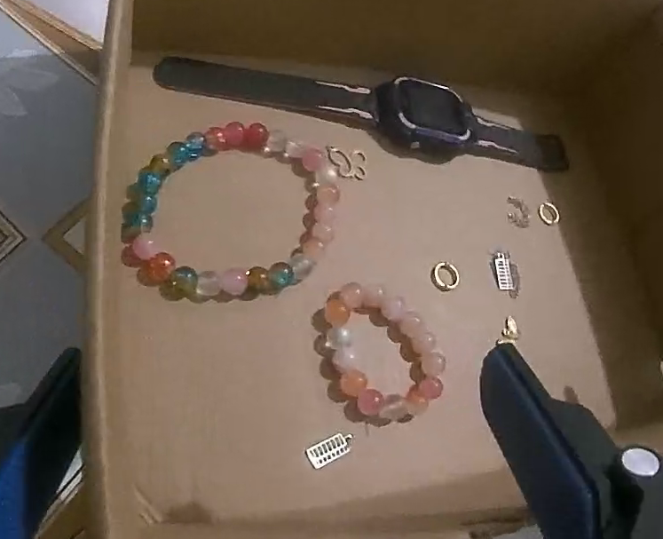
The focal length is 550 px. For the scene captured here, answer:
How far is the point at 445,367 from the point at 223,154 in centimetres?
13.2

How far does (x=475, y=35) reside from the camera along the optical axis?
268 mm

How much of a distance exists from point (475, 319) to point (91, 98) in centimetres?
20.0

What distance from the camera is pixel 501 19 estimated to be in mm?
260

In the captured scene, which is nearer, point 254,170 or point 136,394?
point 136,394

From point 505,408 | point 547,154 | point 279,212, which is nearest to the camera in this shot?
point 505,408

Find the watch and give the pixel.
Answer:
(422, 113)

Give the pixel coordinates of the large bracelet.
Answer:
(156, 188)

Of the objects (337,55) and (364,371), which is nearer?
(364,371)

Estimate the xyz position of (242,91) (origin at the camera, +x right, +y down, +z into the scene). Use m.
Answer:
(-0.041, -0.083, 0.245)

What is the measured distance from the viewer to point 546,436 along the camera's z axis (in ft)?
0.276

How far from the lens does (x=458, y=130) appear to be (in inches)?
10.57

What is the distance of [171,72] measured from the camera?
0.775 feet

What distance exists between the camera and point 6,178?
190 mm

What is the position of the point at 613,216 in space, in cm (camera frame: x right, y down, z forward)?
(17.7, -2.9, 30.8)

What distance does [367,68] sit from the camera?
0.917ft

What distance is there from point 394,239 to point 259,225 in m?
0.062

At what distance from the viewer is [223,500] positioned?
173 mm

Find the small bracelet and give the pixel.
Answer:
[409, 330]
